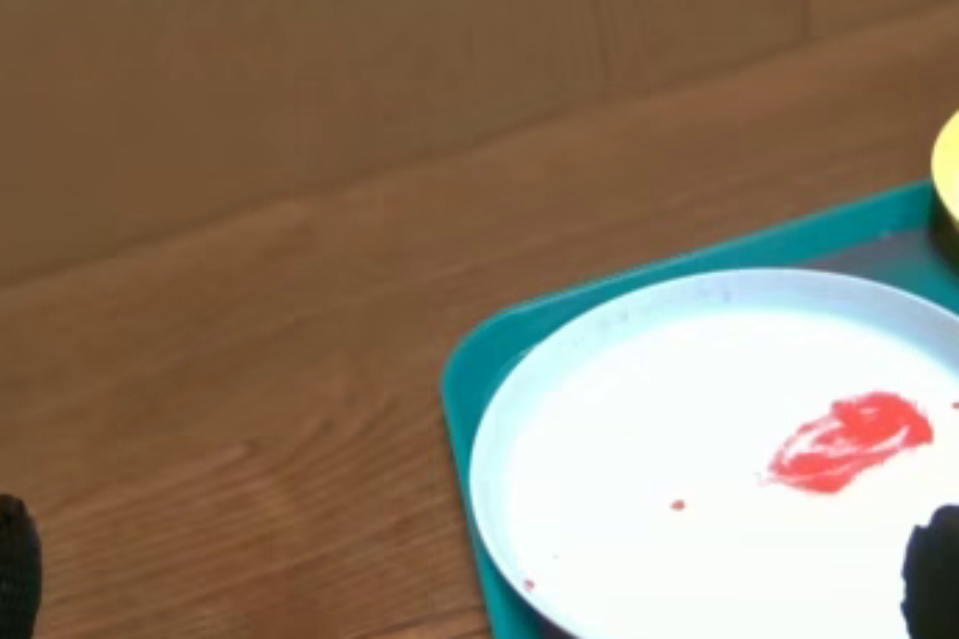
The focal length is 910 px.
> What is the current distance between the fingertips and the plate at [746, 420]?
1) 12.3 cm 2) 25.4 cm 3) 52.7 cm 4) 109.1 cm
2
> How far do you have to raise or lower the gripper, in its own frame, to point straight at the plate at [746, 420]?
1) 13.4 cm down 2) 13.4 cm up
1
